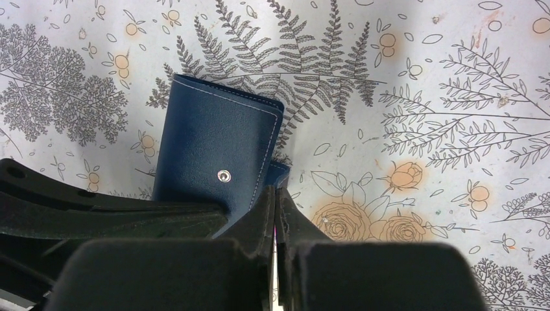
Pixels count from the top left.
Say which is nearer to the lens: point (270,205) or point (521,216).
point (270,205)
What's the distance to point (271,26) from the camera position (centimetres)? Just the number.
17.7
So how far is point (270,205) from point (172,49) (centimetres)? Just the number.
14.2
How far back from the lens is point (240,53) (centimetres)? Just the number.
18.4
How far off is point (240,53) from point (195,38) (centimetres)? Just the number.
3.3
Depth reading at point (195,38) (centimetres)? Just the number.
18.8
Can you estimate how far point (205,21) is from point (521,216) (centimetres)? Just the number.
23.4
